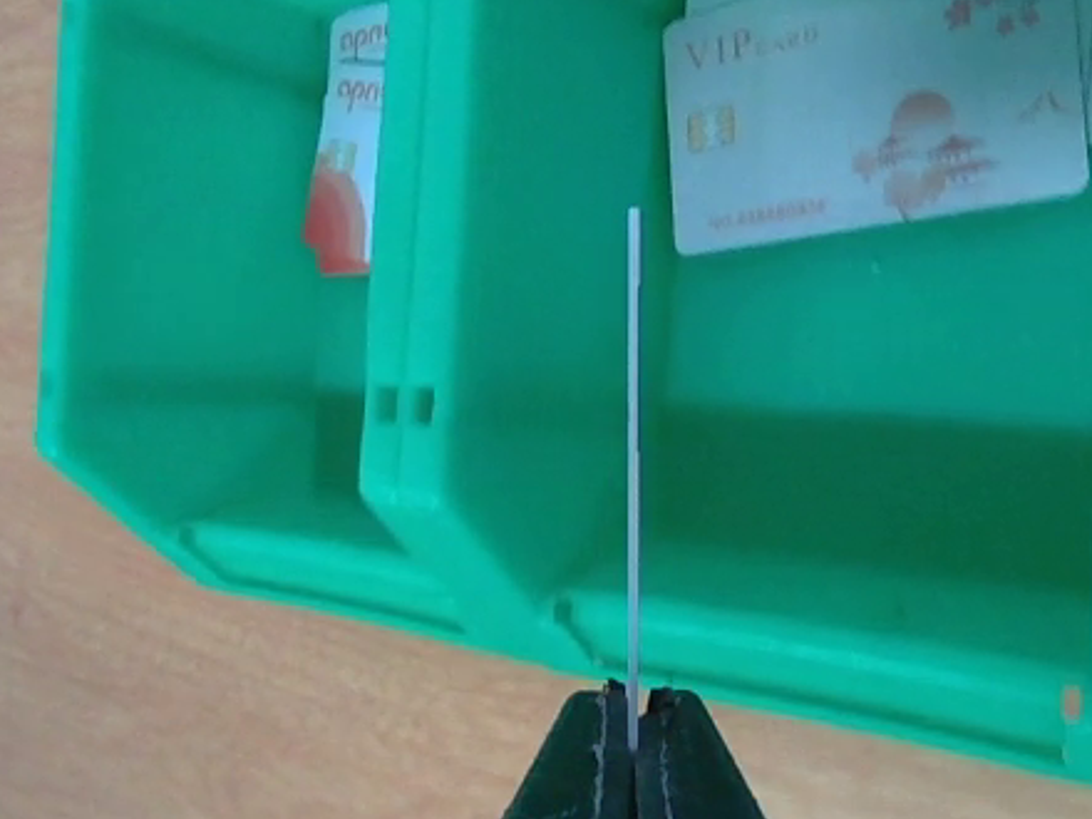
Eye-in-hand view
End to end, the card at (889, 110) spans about 84 millimeters.
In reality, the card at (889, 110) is 47 millimeters wide.
